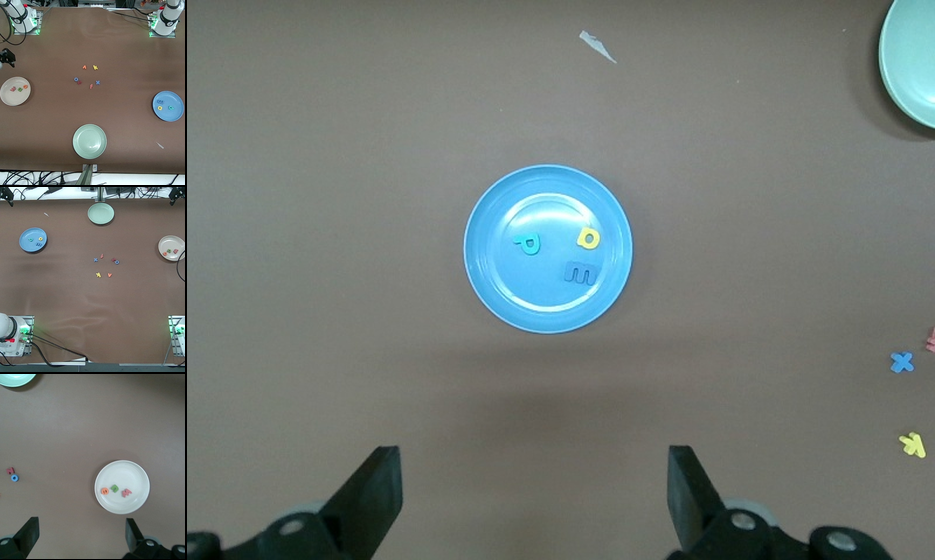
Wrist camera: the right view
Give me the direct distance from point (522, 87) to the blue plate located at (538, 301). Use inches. 10.1 in
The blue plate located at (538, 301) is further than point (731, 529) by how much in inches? 17.8 in
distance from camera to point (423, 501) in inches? 23.1 in
